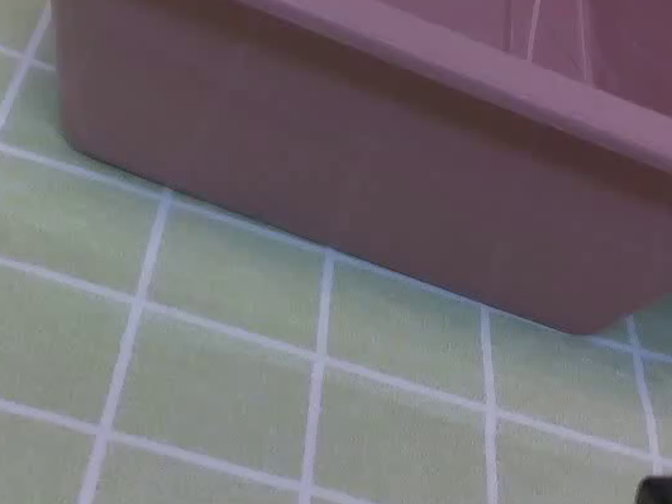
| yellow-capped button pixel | Can't see any yellow-capped button |
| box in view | YES |
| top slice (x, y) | No top slice visible |
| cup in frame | NO |
